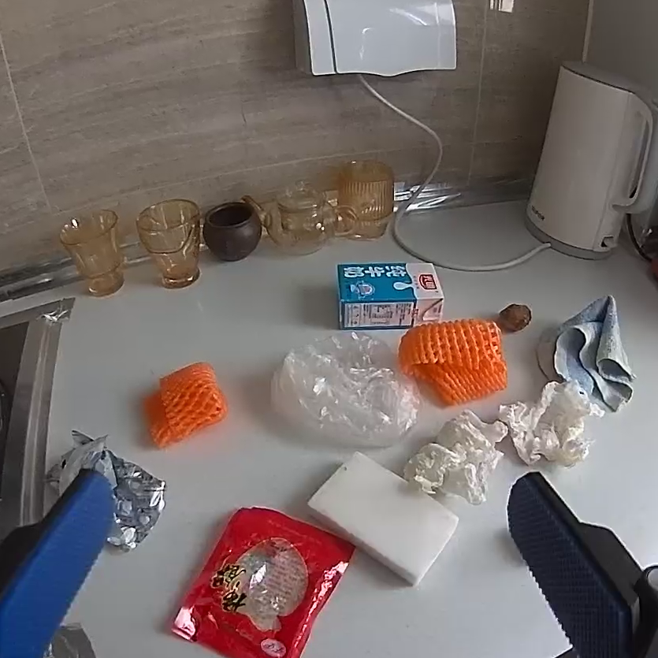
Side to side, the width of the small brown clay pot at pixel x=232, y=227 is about 7.1 centimeters.
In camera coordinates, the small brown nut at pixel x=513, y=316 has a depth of 48.3 centimeters.
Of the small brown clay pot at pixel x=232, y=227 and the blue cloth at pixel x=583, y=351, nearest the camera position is the blue cloth.
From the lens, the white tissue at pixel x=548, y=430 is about 38.6 centimeters away.
